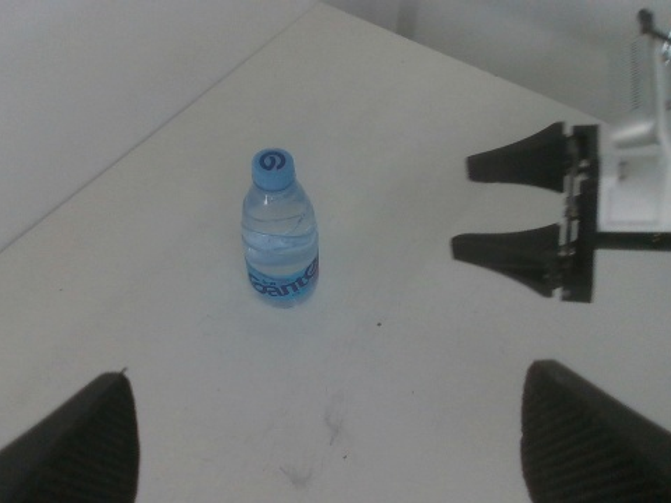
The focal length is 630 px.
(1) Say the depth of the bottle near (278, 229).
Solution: approximately 48.4 cm
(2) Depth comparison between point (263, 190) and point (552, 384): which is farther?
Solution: point (263, 190)
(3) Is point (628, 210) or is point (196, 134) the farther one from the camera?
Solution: point (196, 134)
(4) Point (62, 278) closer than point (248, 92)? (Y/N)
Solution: Y
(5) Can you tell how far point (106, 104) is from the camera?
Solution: approximately 64.5 cm
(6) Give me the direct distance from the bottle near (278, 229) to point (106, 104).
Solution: approximately 28.4 cm
